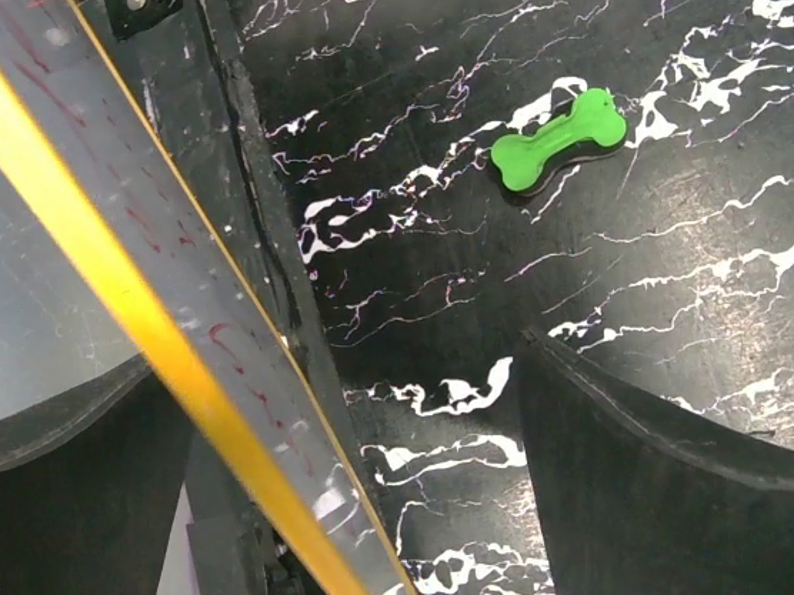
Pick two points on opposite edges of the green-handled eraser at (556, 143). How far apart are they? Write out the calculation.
Real size ≈ 7.2 cm
Edge pixels: (501, 173), (617, 112)
Apparent size = sqrt((617 - 501)^2 + (173 - 112)^2) = 131 px
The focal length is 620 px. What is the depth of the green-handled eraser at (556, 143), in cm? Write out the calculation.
Depth = focal length * real size / apparent size = 620 * 7.2 / 131 = 34.1 cm
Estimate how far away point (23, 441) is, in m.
0.08
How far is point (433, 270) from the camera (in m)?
0.40
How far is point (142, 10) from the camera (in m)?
0.51
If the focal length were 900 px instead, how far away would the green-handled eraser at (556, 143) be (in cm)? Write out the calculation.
Depth = focal length * real size / apparent size = 900 * 7.2 / 131 = 49.5 cm
